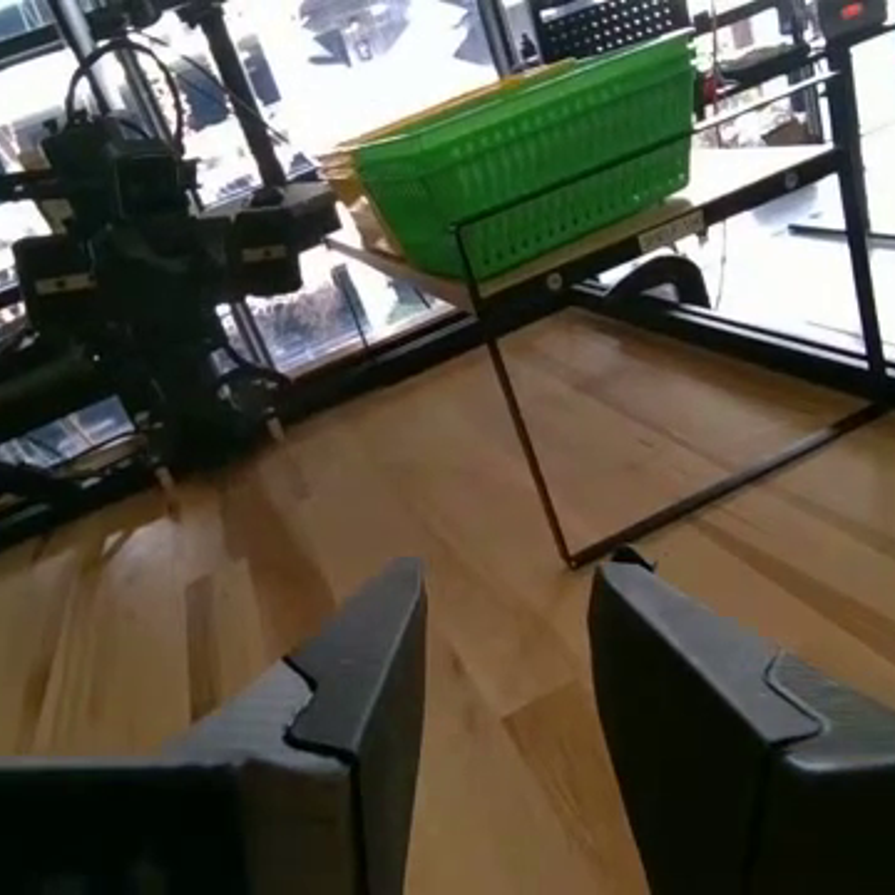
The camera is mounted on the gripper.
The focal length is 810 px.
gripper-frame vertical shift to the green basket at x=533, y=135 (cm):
up: 6
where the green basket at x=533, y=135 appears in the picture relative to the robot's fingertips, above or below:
above
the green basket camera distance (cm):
35
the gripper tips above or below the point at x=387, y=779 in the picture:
above
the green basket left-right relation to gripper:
right
